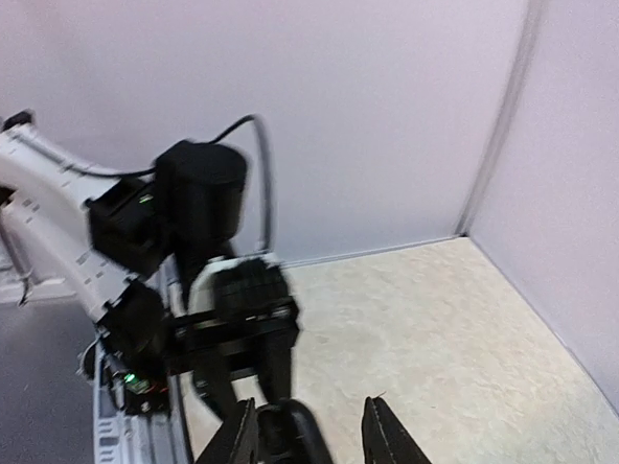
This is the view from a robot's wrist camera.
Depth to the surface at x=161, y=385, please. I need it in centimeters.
44.9 centimeters
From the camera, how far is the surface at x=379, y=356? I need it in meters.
0.550 meters
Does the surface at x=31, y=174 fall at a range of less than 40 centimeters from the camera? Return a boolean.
true
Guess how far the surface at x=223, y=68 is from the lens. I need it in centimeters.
47.6 centimeters
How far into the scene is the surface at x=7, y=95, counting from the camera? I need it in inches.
14.6 inches
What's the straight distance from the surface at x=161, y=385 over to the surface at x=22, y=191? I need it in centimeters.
31.9 centimeters
